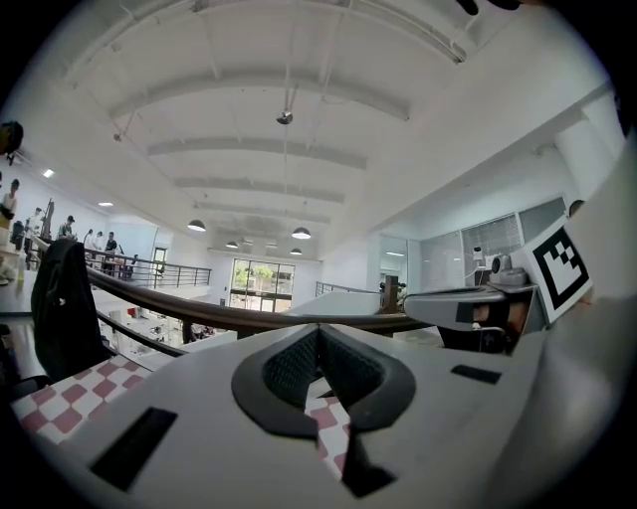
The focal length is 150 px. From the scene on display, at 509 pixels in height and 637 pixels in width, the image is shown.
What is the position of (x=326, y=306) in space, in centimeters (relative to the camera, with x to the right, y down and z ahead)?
(13.0, 72.1, 194.0)

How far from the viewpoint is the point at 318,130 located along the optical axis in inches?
92.13

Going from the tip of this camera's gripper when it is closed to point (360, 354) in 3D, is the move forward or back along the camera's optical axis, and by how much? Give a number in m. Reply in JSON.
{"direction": "back", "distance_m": 0.045}

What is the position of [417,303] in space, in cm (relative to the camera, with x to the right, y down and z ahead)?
(9.9, 5.0, 12.8)

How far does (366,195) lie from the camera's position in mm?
3113

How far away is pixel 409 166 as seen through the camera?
5.810 ft

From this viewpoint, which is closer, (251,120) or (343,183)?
(251,120)

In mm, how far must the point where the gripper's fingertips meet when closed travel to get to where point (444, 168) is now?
1993

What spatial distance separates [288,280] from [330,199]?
12.150 ft

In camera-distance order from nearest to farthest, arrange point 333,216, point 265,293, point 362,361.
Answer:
point 362,361, point 333,216, point 265,293

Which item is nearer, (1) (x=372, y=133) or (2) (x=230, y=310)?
(2) (x=230, y=310)

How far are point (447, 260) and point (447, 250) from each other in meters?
0.266

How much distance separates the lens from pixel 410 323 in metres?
0.573

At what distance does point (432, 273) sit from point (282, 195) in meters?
4.698

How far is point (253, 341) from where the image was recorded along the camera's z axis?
7.1 cm

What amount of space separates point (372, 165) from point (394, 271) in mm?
2736

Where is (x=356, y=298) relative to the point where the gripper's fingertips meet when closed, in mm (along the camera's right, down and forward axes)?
(569, 615, 1987)

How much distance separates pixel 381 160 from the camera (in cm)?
252.3

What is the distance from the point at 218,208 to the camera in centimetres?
454.3

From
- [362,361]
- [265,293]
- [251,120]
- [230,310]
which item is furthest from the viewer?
[265,293]

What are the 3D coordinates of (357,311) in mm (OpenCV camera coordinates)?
(586, 850, 2046)

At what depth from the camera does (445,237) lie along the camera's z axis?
119.12 inches

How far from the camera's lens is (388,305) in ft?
6.653

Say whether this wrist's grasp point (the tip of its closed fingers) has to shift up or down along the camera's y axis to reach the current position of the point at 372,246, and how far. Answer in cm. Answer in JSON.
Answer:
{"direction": "up", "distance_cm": 21.5}

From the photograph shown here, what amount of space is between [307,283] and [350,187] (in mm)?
4003

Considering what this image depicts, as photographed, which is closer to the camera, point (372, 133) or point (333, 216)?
point (372, 133)

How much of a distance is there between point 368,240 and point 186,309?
11.045ft
